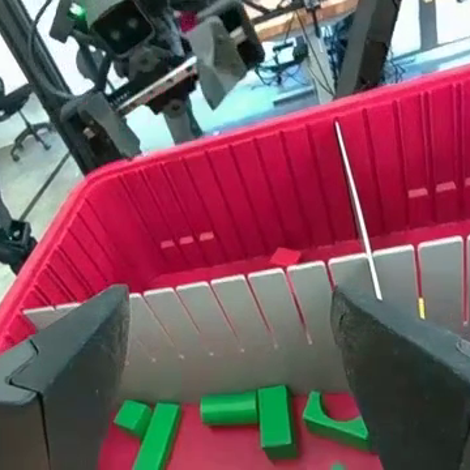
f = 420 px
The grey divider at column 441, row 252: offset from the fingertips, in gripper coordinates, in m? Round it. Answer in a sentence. Measured from the fingertips in the end effector's frame, the grey divider at column 441, row 252 lies 0.15 m to the right, 0.05 m down and 0.17 m forward.
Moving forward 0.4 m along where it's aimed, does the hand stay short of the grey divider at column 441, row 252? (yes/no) no
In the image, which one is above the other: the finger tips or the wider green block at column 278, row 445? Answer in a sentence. The finger tips appear above the wider green block at column 278, row 445 in the image.
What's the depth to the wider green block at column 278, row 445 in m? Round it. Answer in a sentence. The depth is 0.37 m.
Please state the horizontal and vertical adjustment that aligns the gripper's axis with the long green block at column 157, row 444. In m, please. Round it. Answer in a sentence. Correction is 0.05 m to the left and 0.29 m down.
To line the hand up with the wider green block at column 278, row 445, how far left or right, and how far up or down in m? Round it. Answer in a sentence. Go 0.06 m to the right and 0.25 m down.
